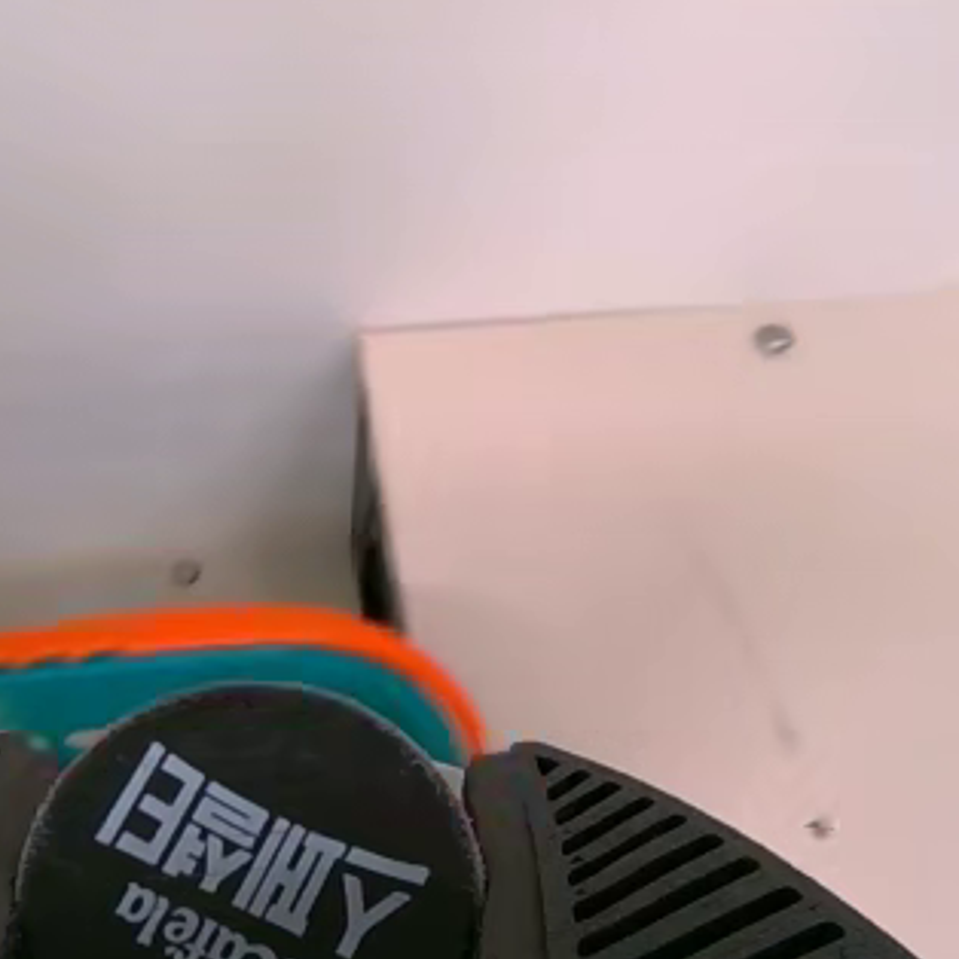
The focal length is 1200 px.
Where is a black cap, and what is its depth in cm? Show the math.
Location: (251, 887)
Endpoints: (22, 922), (477, 922)
Span in the image = 477 - 22 = 455 px
Real span ≈ 3.7 cm
Depth = focal length * real span / span in the image = 1200 * 3.7 / 455 = 9.8 cm
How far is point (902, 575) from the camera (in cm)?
44.6
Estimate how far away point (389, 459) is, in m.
0.462
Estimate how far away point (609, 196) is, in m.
0.436
